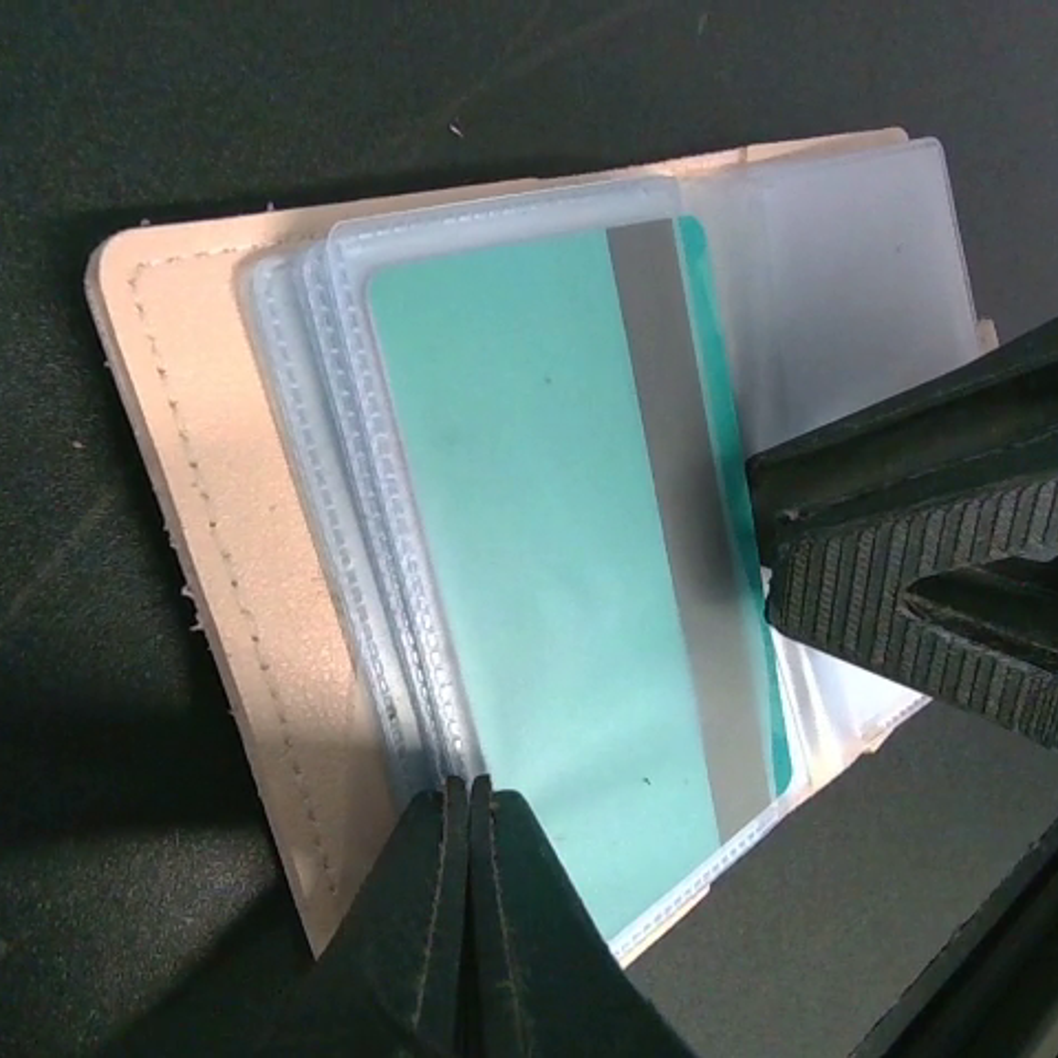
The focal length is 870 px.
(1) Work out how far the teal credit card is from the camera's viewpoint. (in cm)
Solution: Approximately 10.2 centimeters
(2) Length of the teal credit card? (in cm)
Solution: Approximately 8.4 centimeters
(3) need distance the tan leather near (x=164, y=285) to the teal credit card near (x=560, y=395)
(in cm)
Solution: Approximately 4.5 centimeters
